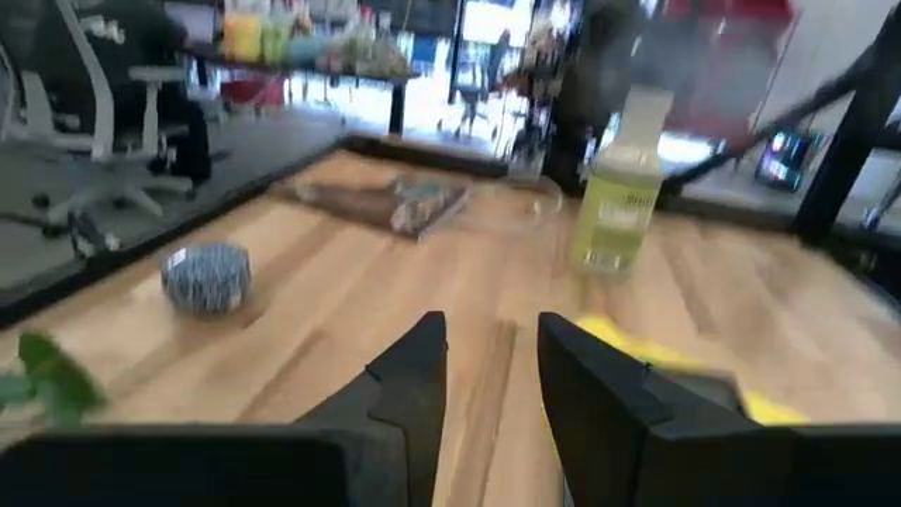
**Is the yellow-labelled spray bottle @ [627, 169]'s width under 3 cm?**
no

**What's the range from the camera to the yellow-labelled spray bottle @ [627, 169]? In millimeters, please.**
The camera is 432 mm from the yellow-labelled spray bottle @ [627, 169].

